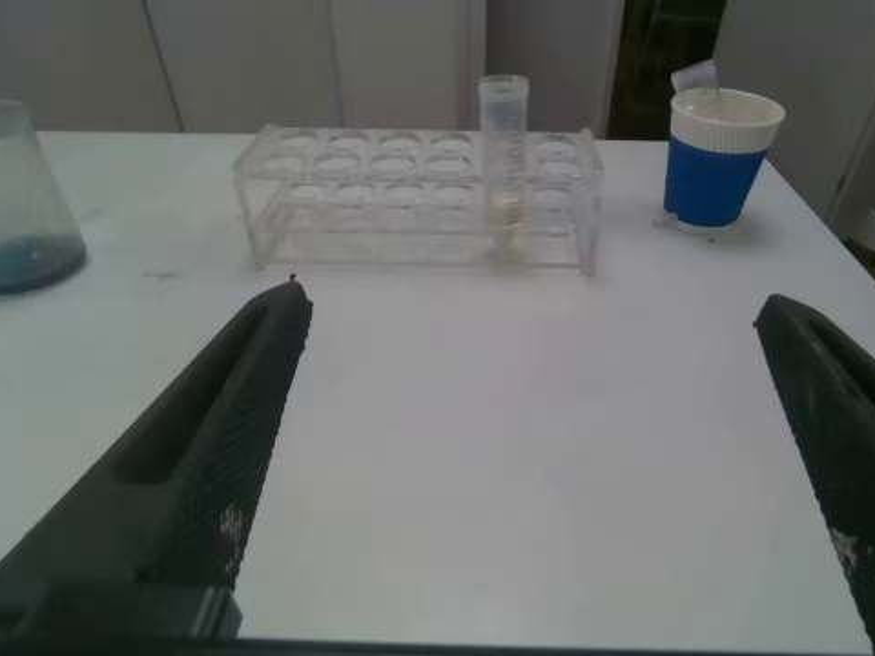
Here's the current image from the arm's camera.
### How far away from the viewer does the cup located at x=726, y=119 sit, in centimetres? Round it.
43 centimetres

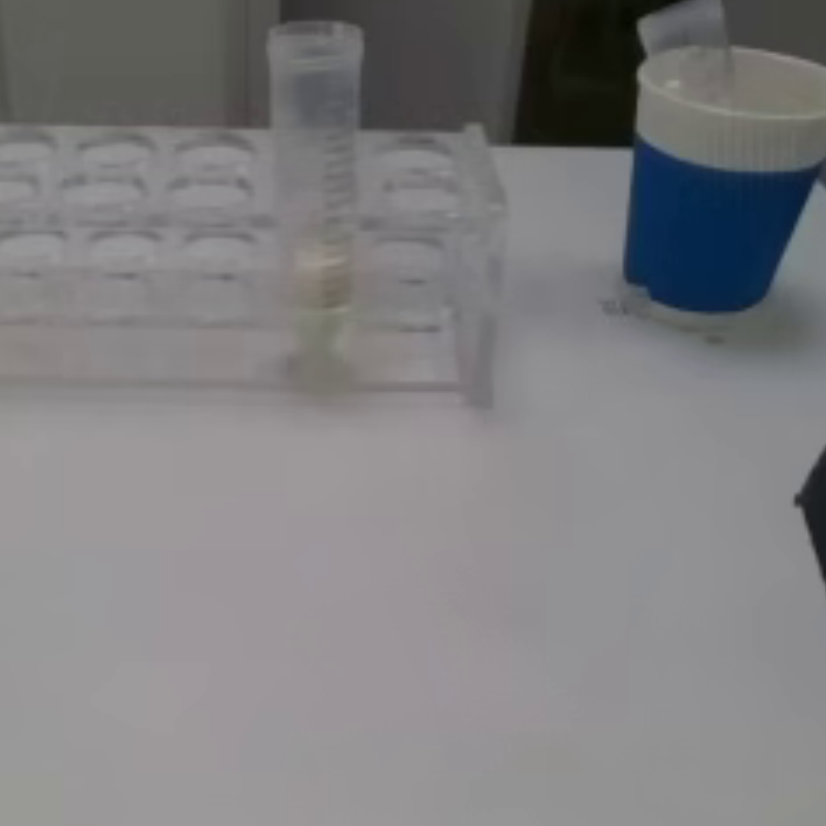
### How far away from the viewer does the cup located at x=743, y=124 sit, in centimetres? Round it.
40 centimetres

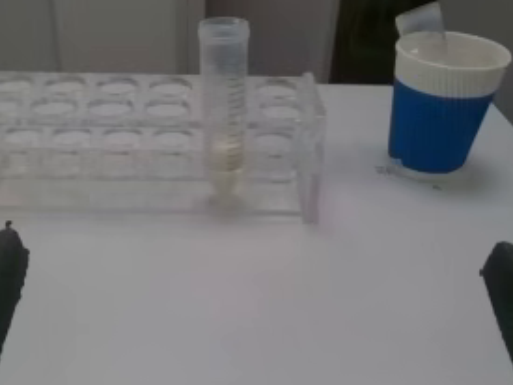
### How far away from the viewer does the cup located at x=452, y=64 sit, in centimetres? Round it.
43 centimetres

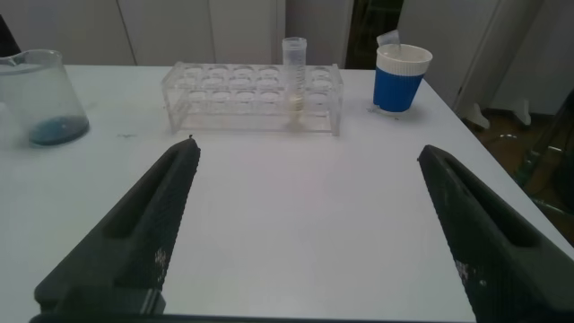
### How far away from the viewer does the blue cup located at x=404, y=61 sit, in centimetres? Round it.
40 centimetres

